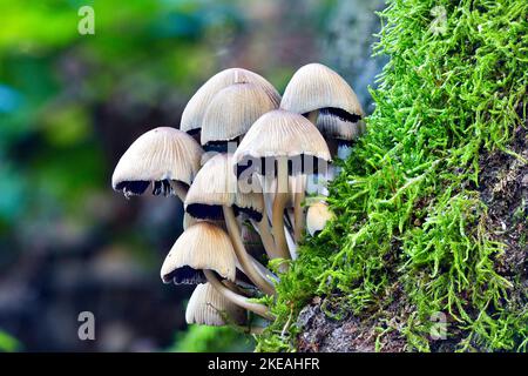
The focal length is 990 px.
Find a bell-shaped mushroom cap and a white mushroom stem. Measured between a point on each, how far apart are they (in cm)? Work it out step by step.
Bell-shaped mushroom cap: pixel (214, 88), depth ≈ 27.5 cm
White mushroom stem: pixel (281, 206), depth ≈ 26.6 cm
Difference across the image ≈ 3.7 cm
Depth difference = 27.5 − 26.6 = 0.9 cm
Distance = √(difference across the image² + depth difference²) = √(3.7² + 0.9²) = 3.8 cm
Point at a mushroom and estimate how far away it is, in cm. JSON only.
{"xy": [278, 154], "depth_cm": 24.2}
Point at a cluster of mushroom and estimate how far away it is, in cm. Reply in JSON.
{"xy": [244, 181], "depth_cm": 26.0}
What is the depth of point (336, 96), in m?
0.26
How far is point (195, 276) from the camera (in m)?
0.28
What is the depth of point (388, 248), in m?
0.24
